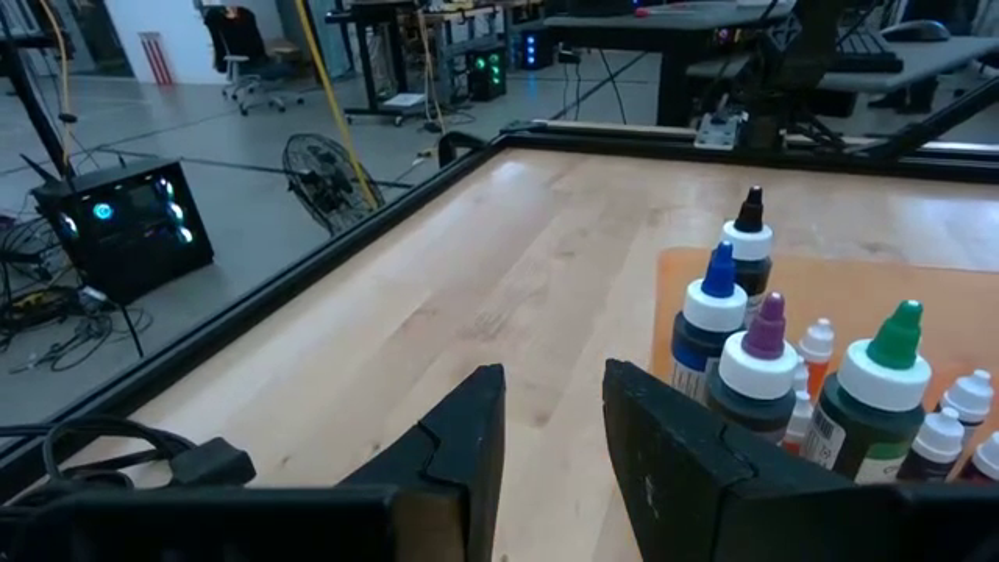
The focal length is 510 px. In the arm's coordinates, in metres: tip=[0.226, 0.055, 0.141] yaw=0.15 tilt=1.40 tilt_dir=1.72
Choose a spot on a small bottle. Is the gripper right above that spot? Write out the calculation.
Small bottle: at (931, 459)
Going straight down, the gripper lands: below the image
Error right in the image ≈ 0.187 m
Error up in the image ≈ 0.077 m
Image right, in the arm's axes = (cos(yaw), sin(yaw)) = (cos(0.15), sin(0.15)) = (0.989, 0.149)
Image up, in the arm's axes = (-sin(yaw), cos(yaw)) = (-0.149, 0.989)
Move = error right * image right + error up * image up = 0.187 * (0.989, 0.149) + 0.077 * (-0.149, 0.989) = (0.173, 0.104) m
Target = tip + move = (0.226, 0.055) + (0.173, 0.104) = (0.399, 0.159) m
Distance to move = sqrt(0.173^2 + 0.104^2) = 0.202 m
Lined up (within 0.02 m)? 0.202 >= 0.02, so no
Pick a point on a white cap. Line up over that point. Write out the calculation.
White cap: at (942, 430)
Going straight down, the gripper lands: below the image
Error right in the image ≈ 0.188 m
Error up in the image ≈ 0.081 m
Image right, in the arm's axes = (cos(yaw), sin(yaw)) = (cos(0.15), sin(0.15)) = (0.989, 0.149)
Image up, in the arm's axes = (-sin(yaw), cos(yaw)) = (-0.149, 0.989)
Move = error right * image right + error up * image up = 0.188 * (0.989, 0.149) + 0.081 * (-0.149, 0.989) = (0.174, 0.108) m
Target = tip + move = (0.226, 0.055) + (0.174, 0.108) = (0.400, 0.163) m
Distance to move = sqrt(0.174^2 + 0.108^2) = 0.205 m
Lined up to begin with (within 0.02 m)? 0.205 >= 0.02, so no
